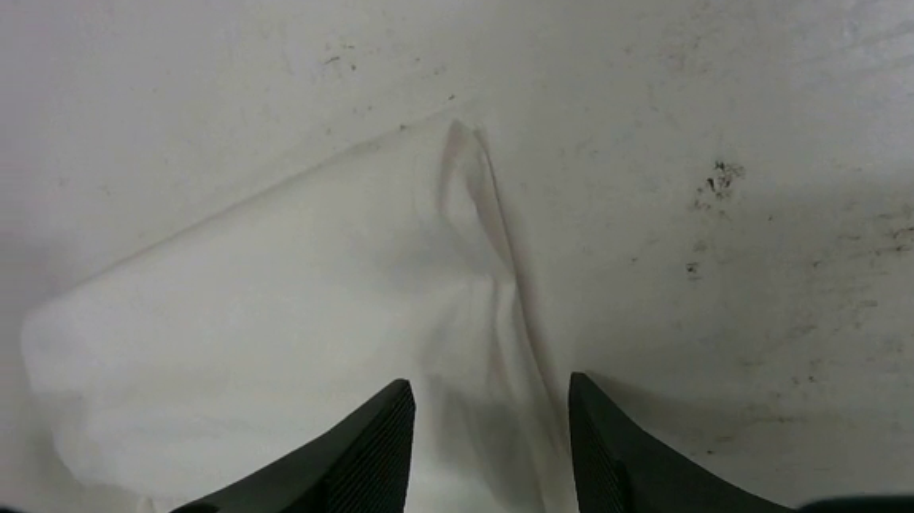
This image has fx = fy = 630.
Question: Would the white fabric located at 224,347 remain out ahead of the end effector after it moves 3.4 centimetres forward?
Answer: Yes.

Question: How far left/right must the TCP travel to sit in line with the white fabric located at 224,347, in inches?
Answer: left 4.3

